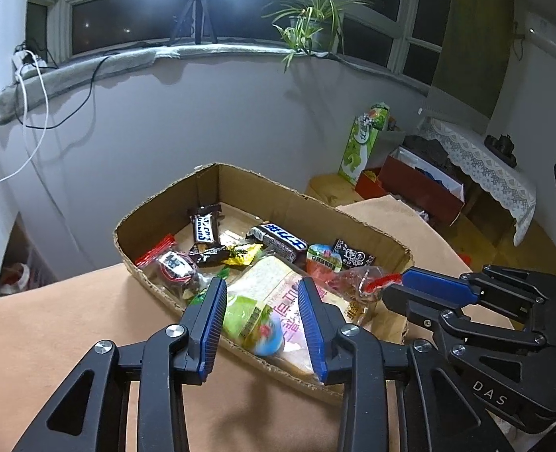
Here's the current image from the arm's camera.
Work out whether the green carton at pixel (365, 142) or the round green jelly cup at pixel (253, 325) is the more distant one.
=> green carton
What's the camera depth reading for the cardboard box at pixel (320, 217)? [millimetres] Leave out the unit.
=> 268
Estimate depth: pixel (248, 396). [millimetres] Leave out the unit.
=> 165
If I drew a straight line from pixel (164, 143) to the round green jelly cup at pixel (253, 325), how long would it be? [millimetres] Leave out the unit.
=> 534
Which sits further from the lens, pixel (164, 143) or the red box at pixel (423, 187)?
=> red box at pixel (423, 187)
Is the plant at pixel (307, 24) nearer to the camera than pixel (467, 181), or the other way round?
=> plant at pixel (307, 24)
Which is at a greater distance from the camera, pixel (192, 380) or pixel (256, 134)?
=> pixel (256, 134)
What's the camera depth reading for pixel (457, 246)? [millimetres] Leave out the unit.
=> 757
